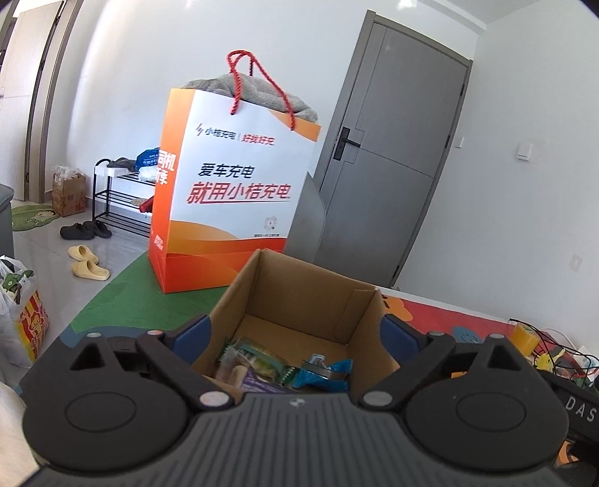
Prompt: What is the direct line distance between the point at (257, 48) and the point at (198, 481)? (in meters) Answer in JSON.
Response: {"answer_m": 2.050}

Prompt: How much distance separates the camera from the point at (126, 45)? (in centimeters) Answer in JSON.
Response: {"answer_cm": 142.8}

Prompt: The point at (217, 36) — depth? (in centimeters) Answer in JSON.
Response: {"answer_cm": 145.7}

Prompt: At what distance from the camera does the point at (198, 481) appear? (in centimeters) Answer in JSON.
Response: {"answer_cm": 3.4}

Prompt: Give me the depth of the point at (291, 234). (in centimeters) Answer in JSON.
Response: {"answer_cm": 96.7}

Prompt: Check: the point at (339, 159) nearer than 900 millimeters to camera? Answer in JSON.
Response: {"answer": false}

